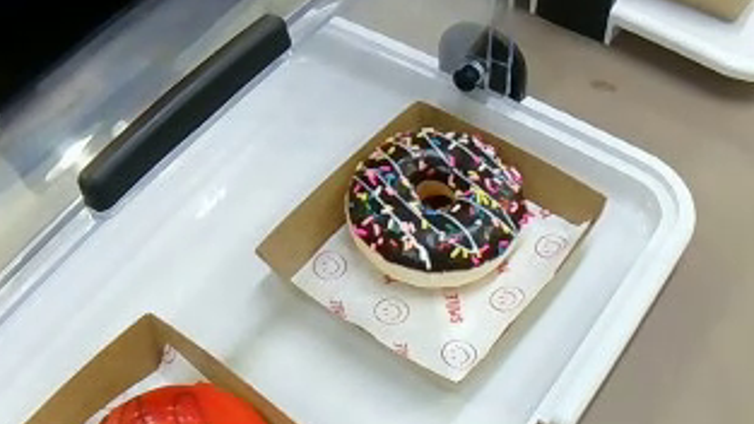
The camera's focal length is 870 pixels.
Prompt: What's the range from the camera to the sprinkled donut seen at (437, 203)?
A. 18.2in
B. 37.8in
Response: A

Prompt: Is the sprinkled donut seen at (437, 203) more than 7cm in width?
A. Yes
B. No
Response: A

